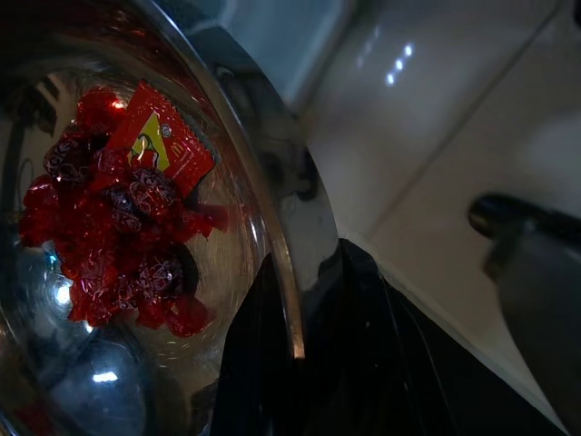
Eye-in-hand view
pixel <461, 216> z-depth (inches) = 23.8
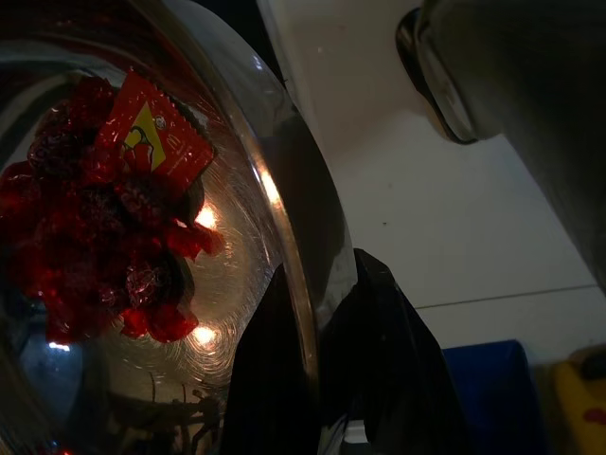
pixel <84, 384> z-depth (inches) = 6.9
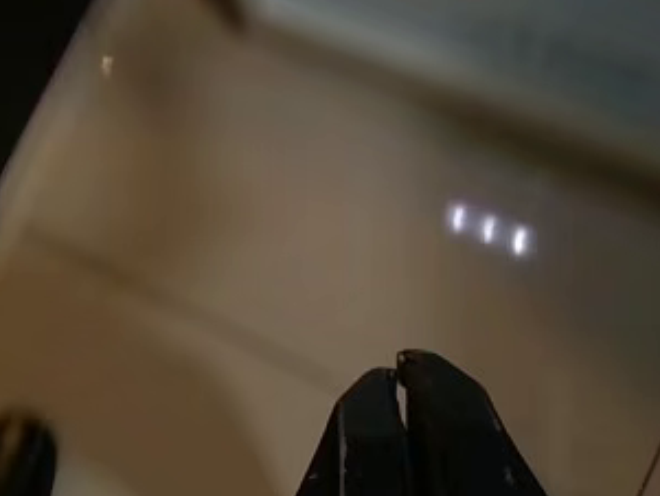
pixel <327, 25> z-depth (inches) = 25.6
